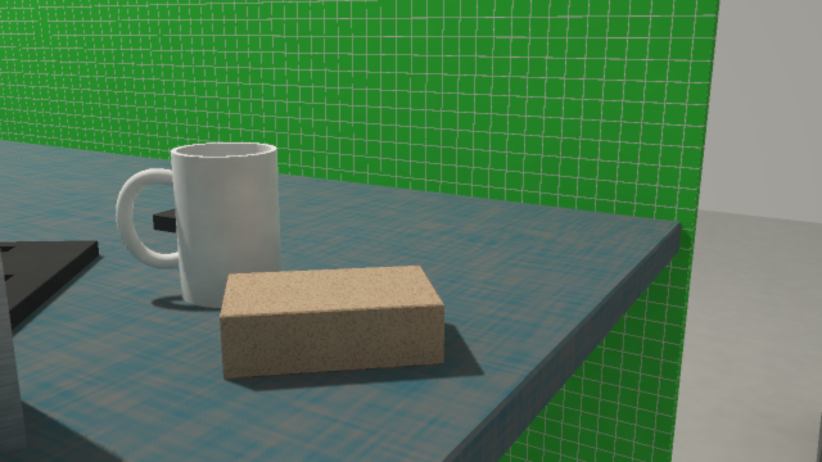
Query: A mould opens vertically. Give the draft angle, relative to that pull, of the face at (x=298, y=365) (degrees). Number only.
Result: 0
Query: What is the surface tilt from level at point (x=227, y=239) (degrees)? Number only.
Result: 90
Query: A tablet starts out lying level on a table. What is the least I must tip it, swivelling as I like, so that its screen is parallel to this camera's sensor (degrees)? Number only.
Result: 75
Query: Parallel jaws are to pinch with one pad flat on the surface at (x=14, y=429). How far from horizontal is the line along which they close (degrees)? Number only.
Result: 0
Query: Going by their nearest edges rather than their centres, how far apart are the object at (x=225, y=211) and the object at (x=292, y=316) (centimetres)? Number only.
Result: 4
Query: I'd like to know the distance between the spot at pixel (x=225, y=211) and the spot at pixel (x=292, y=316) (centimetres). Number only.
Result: 11
